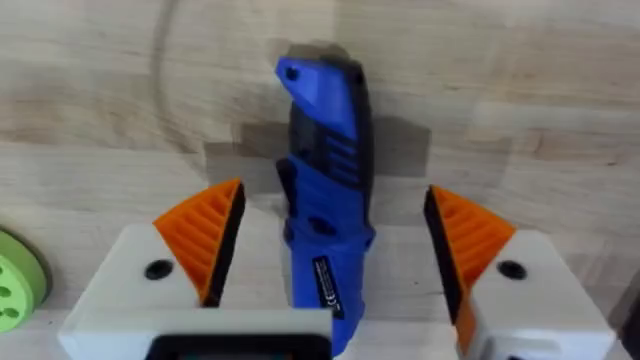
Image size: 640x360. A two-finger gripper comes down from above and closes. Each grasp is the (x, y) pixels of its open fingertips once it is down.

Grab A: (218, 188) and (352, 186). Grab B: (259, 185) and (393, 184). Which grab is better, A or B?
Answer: B

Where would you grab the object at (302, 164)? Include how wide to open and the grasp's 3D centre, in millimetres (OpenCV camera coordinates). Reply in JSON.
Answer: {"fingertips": [[266, 199], [386, 191]], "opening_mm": 75, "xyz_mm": [1, 13, 228]}

